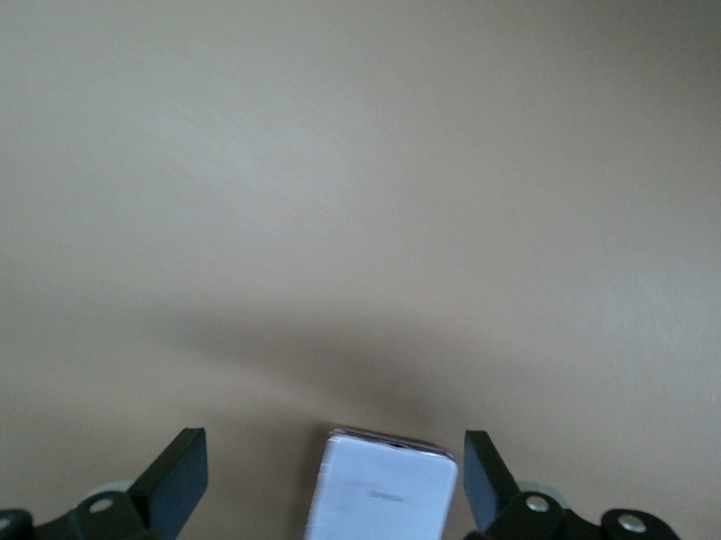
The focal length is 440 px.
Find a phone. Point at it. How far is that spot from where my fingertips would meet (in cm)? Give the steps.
Where the fingertips would meet: pixel (336, 439), depth ≈ 16.4 cm
Phone: pixel (384, 488), depth ≈ 23.4 cm
Forward = object depth − fingertip depth = 23.4 − 16.4 = 7.0 cm
Right of the fingertips ≈ 2.1 cm
Down from the fingertips ≈ 5.3 cm
Distance = √(forward² + right² + down²) = √(7.0² + 2.1² + 5.3²) = 9.0 cm
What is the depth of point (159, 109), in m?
0.237
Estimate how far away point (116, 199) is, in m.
0.239
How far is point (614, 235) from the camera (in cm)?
26.2
